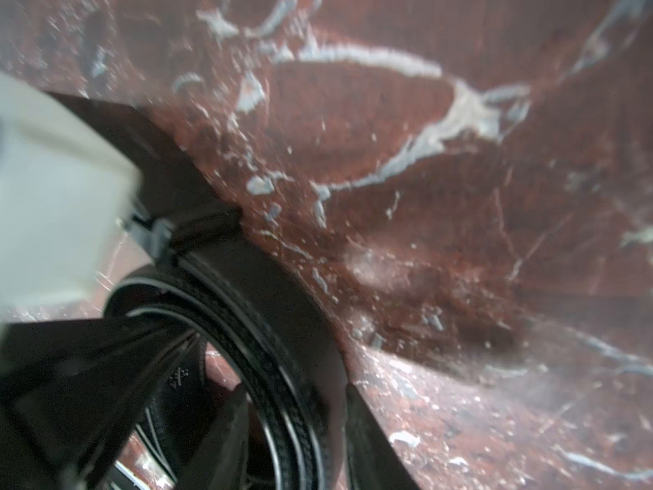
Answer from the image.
In terms of depth, which comes first from the camera: the surface at <355, 390> or the surface at <587, 23>? The surface at <587, 23>.
Would the surface at <158, 172> be more than 6 centimetres from the camera in this shot? Reply YES or NO. YES.
Find the distance between the surface at <240, 179> and the camera. Report lengths in centimetres. 11.3 centimetres.
what is distance of the surface at <573, 457> to the camera
Report lengths in centimetres. 9.8 centimetres.
Let me know the depth of the surface at <172, 342>. Report lengths in centimetres. 10.8 centimetres.
So how far away from us is the surface at <222, 60> in this picture (centimetres)? 9.9 centimetres.
